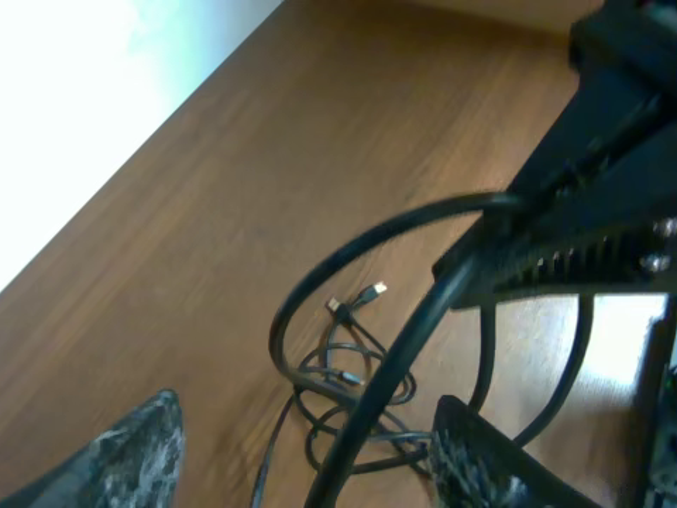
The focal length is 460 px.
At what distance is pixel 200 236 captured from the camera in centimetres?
61.6

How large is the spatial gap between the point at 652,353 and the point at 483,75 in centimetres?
47.7

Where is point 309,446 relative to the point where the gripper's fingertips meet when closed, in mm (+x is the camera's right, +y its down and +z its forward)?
(-24, 164, 373)

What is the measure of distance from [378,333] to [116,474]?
47.9 cm

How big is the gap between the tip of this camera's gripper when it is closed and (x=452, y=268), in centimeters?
7.0

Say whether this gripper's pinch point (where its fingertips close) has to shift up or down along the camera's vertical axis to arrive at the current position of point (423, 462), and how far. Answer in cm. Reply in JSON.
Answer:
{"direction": "down", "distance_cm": 17.3}

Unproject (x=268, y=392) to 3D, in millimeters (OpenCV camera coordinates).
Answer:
(-77, 153, 501)

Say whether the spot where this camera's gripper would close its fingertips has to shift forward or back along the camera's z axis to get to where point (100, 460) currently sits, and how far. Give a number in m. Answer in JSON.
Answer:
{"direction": "back", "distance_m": 0.032}

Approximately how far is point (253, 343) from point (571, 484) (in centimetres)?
35.3

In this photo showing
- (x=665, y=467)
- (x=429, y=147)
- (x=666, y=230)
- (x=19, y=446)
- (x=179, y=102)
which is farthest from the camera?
(x=179, y=102)

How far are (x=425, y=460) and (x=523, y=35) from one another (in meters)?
0.710

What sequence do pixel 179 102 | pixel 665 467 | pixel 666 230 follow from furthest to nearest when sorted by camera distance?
pixel 179 102 → pixel 665 467 → pixel 666 230

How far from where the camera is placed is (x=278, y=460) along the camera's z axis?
1.522ft

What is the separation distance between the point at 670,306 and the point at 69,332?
0.708m

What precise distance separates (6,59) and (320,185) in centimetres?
39.9

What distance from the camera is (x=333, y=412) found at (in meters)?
0.486

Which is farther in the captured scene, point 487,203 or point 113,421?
point 113,421

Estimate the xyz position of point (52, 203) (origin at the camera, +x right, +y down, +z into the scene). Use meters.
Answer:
(-0.394, -0.069, 0.609)

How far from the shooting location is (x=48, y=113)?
0.554m

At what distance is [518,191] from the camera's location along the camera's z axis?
140 millimetres

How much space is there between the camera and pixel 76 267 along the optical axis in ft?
1.969

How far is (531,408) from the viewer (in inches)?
18.90

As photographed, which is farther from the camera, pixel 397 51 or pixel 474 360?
pixel 397 51

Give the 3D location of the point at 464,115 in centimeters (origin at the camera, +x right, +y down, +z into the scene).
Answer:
(19.1, -21.1, 70.5)

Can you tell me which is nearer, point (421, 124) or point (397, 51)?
point (421, 124)

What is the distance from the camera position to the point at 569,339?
20.35 inches

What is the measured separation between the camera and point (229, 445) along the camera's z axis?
1.556 feet
